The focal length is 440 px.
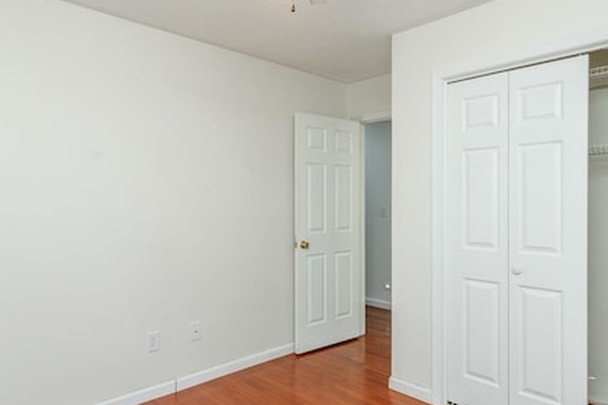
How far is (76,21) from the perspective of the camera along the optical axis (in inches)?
104

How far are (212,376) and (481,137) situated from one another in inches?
97.5

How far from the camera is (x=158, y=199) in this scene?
300 cm

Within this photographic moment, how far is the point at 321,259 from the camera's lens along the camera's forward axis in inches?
154

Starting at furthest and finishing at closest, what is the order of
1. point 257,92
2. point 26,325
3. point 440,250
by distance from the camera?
1. point 257,92
2. point 440,250
3. point 26,325

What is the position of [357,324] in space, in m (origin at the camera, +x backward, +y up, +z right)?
(-4.23, -1.18, 0.52)

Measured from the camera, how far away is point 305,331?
3.78m

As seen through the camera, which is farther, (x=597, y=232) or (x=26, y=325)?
(x=597, y=232)

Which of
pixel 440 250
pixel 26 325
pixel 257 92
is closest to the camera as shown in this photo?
pixel 26 325

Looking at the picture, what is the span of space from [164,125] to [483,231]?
219cm

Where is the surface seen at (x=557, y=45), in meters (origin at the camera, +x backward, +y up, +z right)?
(-2.38, 0.82, 1.33)

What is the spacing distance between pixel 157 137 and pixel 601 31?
8.56 feet

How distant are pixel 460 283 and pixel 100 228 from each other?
2.28 m

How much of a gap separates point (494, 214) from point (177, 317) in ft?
7.19

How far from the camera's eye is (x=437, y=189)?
2854 mm

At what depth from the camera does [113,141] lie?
9.17 ft

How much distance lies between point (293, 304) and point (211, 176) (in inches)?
52.5

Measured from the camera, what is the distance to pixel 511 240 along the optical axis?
257 centimetres

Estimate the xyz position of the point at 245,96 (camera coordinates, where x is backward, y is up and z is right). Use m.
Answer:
(-3.52, 0.83, -0.46)

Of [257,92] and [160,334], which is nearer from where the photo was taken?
[160,334]

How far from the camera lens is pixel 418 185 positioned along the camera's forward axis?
9.70ft

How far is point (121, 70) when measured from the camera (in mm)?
2834

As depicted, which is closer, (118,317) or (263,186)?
(118,317)
